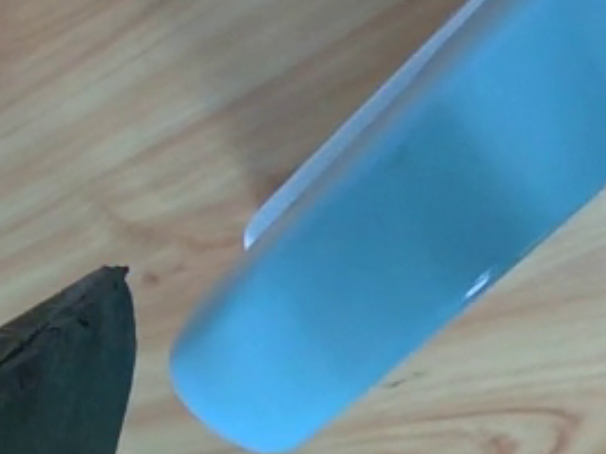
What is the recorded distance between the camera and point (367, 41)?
0.574 feet

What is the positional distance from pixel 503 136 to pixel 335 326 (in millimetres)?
40

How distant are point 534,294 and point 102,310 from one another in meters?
0.094

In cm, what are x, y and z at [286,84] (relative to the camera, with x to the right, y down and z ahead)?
(-0.3, -2.7, 18.6)

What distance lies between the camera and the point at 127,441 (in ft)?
0.861

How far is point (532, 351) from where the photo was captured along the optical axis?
0.201 metres

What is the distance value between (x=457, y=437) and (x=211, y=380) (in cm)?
8.2

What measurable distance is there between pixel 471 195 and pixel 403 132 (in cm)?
1.3

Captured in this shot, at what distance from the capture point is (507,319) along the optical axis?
0.199 metres

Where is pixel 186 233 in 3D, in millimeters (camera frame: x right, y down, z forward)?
(-25, 1, 216)

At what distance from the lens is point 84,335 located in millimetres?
126

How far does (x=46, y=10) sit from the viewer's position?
0.195 metres

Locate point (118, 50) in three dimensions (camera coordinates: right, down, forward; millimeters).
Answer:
(-36, -35, 195)

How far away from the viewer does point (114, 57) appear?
0.196m

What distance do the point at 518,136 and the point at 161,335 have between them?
0.426 ft

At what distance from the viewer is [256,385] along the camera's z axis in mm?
158

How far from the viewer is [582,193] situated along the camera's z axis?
0.130m
